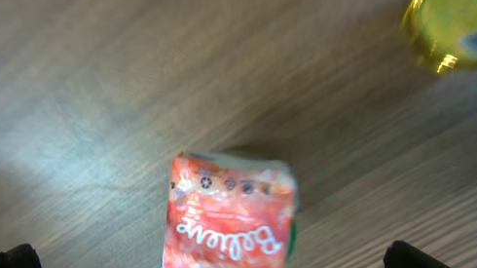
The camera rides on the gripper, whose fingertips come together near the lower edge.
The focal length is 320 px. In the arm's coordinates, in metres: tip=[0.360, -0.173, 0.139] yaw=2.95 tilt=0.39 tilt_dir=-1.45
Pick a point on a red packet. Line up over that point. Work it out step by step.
Red packet: at (224, 236)
Spot straight below the gripper: (228, 223)
Error right in the picture: about -0.001 m
Error up in the picture: about -0.005 m
Picture right, in the arm's axes = (cos(yaw), sin(yaw)) = (cos(2.95), sin(2.95)) = (-0.982, 0.190)
Picture up, in the arm's axes = (-sin(yaw), cos(yaw)) = (-0.190, -0.982)
Move = error right * picture right + error up * picture up = -0.001 * (-0.982, 0.190) + (-0.005) * (-0.190, -0.982) = (0.002, 0.005) m
Target = tip + move = (0.360, -0.173) + (0.002, 0.005) = (0.362, -0.168) m
Distance to move = sqrt(0.002^2 + 0.005^2) = 0.005 m
Lined up already (within 0.02 m)? 0.005 < 0.02, so yes
